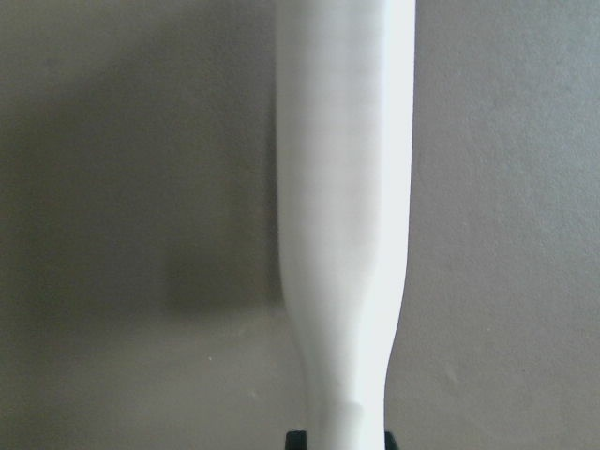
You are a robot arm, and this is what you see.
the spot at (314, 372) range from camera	12.1 centimeters
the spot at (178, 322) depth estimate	19.9 centimeters
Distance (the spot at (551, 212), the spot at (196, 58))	17.0 centimeters
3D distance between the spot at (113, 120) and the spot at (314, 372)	14.4 centimeters
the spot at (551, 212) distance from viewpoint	19.0 centimeters
